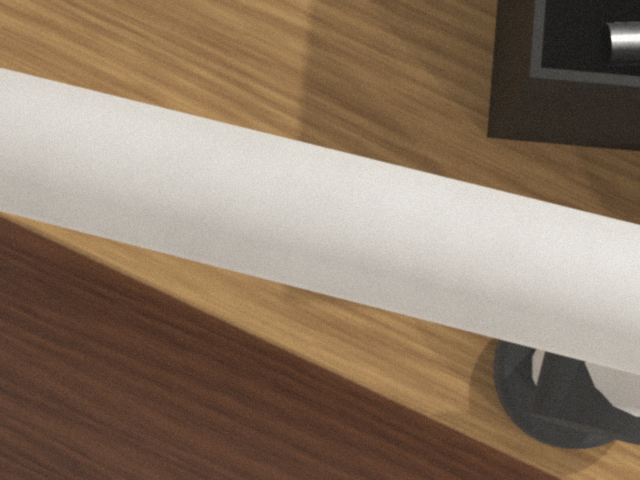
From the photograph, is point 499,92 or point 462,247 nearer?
point 462,247

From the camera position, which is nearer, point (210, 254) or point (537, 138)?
point (210, 254)

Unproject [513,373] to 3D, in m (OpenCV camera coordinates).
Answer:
(0.127, 0.088, 1.263)

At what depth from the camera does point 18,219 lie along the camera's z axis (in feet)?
4.269

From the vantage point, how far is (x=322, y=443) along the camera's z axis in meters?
2.019

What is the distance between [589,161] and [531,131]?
6.3 centimetres

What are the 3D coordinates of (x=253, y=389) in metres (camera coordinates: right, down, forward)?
(-0.070, 0.158, 2.023)

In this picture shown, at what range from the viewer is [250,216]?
2.656 ft

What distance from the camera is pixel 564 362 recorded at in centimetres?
111.0

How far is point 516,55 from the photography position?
1174mm

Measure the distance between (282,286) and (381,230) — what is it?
50.3 centimetres

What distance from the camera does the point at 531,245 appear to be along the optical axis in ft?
2.609

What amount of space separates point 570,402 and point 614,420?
2.7 cm

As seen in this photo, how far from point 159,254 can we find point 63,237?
0.217ft

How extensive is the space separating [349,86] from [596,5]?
0.180 meters

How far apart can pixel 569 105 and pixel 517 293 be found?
0.396 metres

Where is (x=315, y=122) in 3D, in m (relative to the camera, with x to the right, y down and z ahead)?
(-0.003, -0.080, 1.313)

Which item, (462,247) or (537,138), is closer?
(462,247)

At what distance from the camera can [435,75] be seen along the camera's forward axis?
4.326 ft

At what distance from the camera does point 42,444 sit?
2011 millimetres

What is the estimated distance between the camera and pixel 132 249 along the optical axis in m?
1.301
